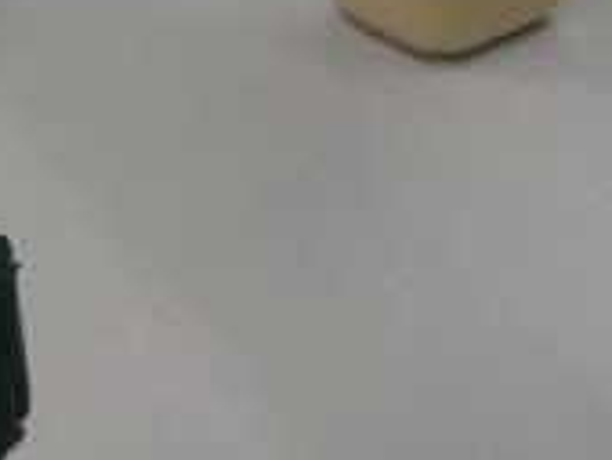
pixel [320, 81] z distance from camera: 31.0 cm
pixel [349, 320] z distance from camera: 21.1 cm
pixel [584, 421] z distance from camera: 18.2 cm
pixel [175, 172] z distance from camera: 26.8 cm
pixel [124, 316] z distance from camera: 21.7 cm
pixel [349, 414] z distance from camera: 18.8 cm
